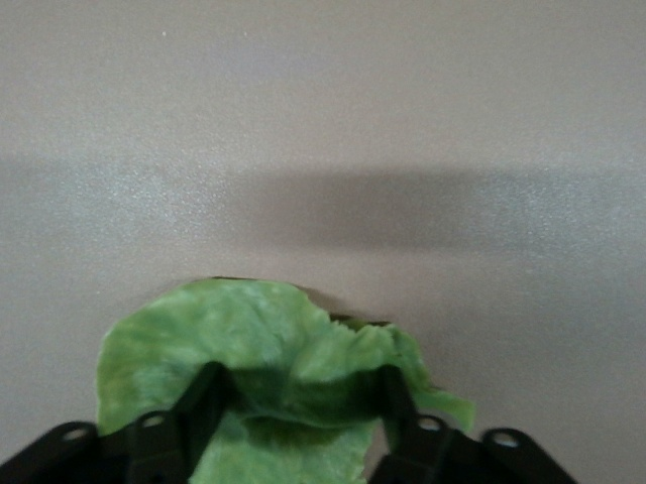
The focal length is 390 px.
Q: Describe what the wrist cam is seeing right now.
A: A crumpled green leaf that looks like lettuce sits at the bottom of the frame, with two black gripper fingers reaching over it. The rest of the view is a plain greyish-beige surface with soft glare and a darker shadowy band across it.
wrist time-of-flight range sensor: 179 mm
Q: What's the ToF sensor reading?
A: 179 mm
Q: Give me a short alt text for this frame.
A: Black gripper fingers at a green lettuce-like leaf on a plain greyish surface.
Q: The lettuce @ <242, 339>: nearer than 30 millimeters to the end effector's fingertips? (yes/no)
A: No
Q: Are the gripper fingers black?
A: Yes, they're black.
